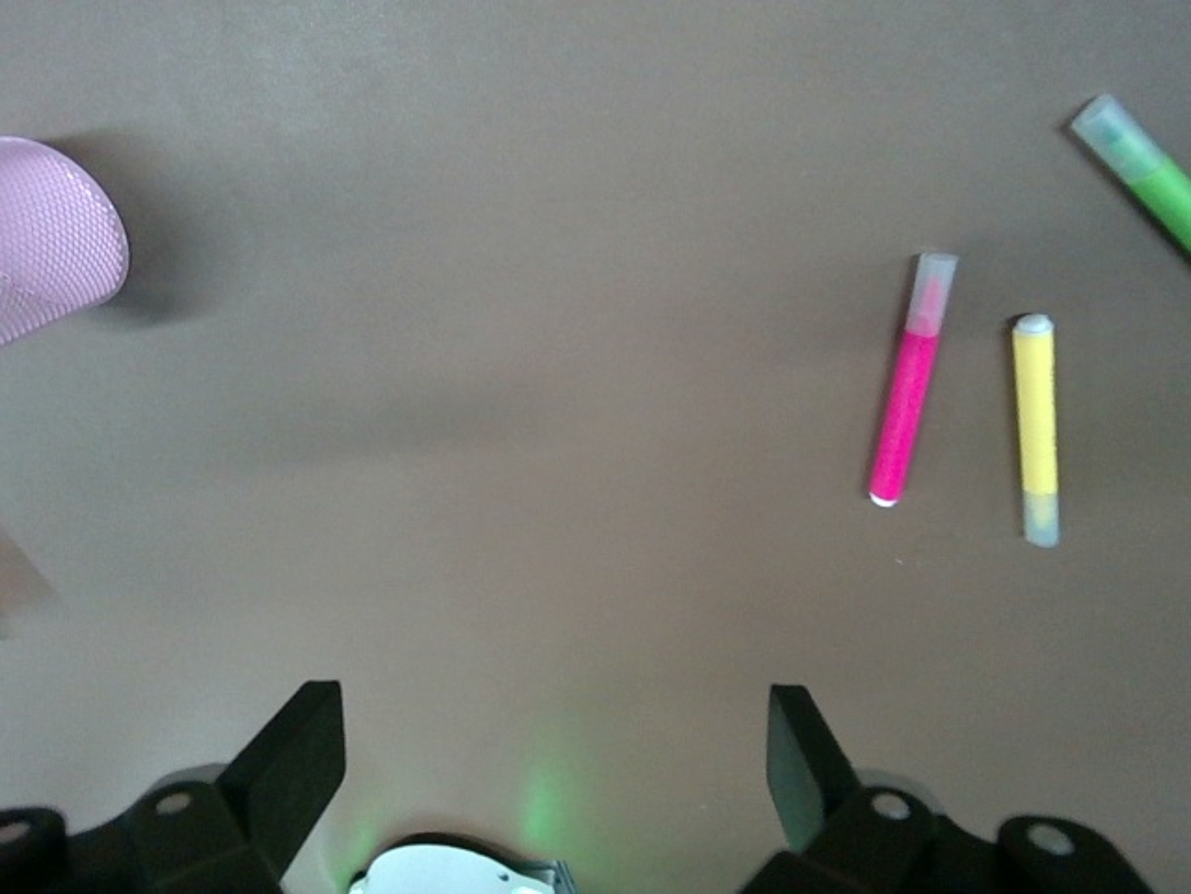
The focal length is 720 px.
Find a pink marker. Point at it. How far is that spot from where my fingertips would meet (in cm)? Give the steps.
Where the fingertips would meet: pixel (555, 727), depth ≈ 16.4 cm
Pink marker: pixel (936, 269), depth ≈ 32.1 cm
Ahead = object depth - fingertip depth = 32.1 - 16.4 = 15.7 cm
Right of the fingertips ≈ 16.1 cm
Down from the fingertips ≈ -14.5 cm
Straight-line distance = √(ahead² + right² + down²) = √(15.7² + 16.1² + (-14.5)²) = 26.8 cm
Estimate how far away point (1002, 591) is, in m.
0.419
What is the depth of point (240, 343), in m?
0.380
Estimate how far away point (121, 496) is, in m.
0.442
